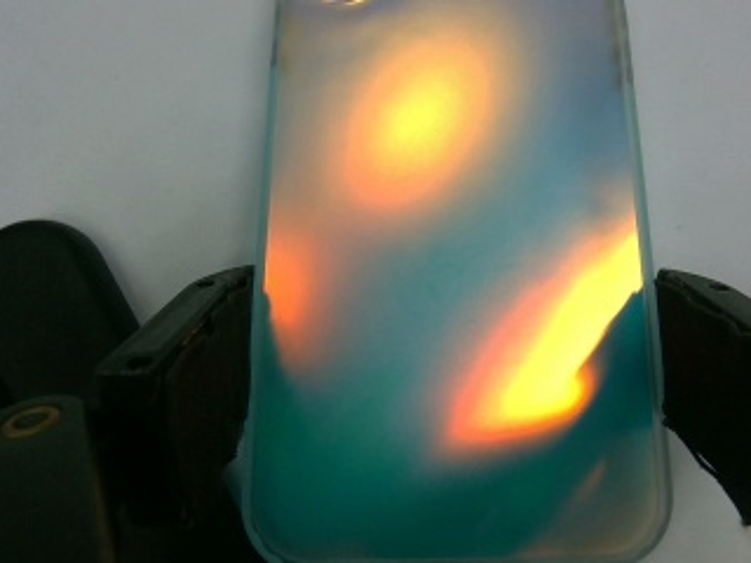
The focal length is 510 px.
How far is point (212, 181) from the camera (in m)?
0.110
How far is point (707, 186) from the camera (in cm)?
10.9
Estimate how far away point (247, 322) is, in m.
0.089
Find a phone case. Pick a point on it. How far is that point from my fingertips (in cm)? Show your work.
Where the fingertips would meet: pixel (452, 311), depth: about 11.2 cm
Phone case: pixel (449, 292), depth: about 9.1 cm
Ahead = object depth - fingertip depth = 9.1 - 11.2 = -2.1 cm
Right of the fingertips: about -0.3 cm
Down from the fingertips: about -0.5 cm
Distance = sqrt(ahead^2 + right^2 + down^2) = sqrt((-2.1)^2 + (-0.3)^2 + (-0.5)^2) = 2.2 cm
